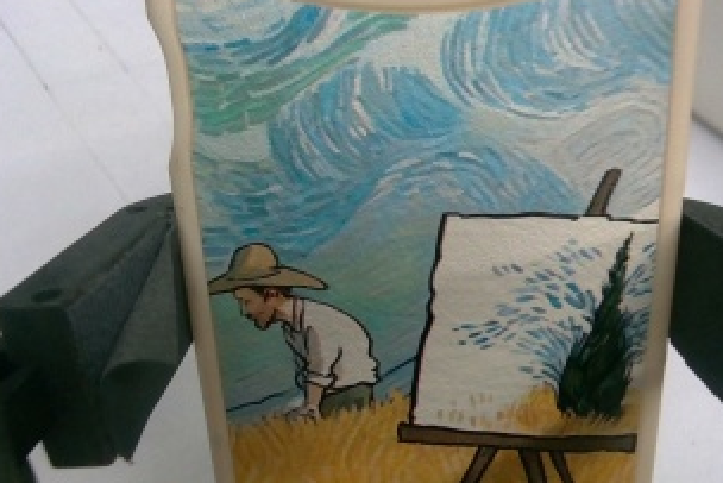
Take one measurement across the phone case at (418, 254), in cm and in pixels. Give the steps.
Real span ≈ 7.6 cm
Opposite edges: (184, 254), (674, 254)
Span in pixels = 674 - 184 = 490 px
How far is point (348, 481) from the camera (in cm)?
8.5
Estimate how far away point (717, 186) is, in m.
0.264
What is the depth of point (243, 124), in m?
0.071
